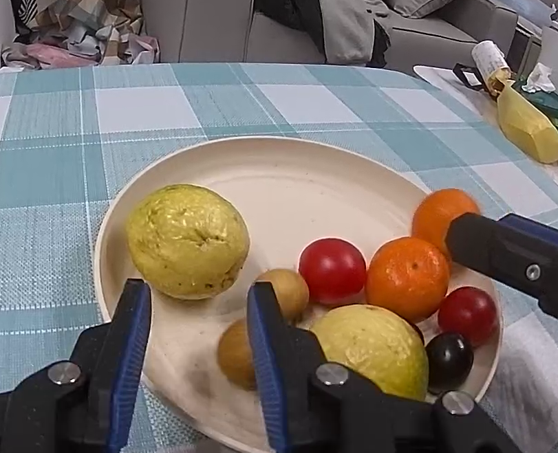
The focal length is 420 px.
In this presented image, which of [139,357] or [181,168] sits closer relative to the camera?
[139,357]

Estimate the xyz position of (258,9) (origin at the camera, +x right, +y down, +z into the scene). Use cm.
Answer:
(-3.7, -55.6, 99.3)

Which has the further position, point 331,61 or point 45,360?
point 331,61

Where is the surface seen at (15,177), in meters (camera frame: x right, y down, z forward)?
(-0.160, -0.028, 0.222)

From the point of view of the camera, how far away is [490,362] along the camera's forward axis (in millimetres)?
164

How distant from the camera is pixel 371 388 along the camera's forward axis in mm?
81

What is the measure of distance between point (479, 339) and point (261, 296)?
117 millimetres

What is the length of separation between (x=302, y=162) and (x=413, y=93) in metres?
0.266

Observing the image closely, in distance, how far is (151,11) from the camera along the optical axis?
1218mm

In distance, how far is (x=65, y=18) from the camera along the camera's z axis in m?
1.252

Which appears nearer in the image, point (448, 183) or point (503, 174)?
point (448, 183)

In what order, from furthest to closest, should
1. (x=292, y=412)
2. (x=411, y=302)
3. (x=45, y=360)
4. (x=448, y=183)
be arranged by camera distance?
(x=448, y=183) > (x=411, y=302) > (x=45, y=360) > (x=292, y=412)

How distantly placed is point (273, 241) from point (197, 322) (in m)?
0.066

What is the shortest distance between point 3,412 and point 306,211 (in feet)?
0.655

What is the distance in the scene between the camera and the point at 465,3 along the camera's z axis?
1.466 metres

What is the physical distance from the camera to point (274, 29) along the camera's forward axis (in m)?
1.033

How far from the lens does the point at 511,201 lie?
32.5cm

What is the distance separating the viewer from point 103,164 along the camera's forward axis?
250mm

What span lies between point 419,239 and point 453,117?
0.292 meters

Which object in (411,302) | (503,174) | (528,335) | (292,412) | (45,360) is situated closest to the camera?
(292,412)

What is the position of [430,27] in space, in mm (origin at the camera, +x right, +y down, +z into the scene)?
(578, -688, 1345)

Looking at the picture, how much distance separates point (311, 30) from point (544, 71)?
62.8cm

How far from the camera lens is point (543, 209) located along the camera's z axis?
1.084 feet
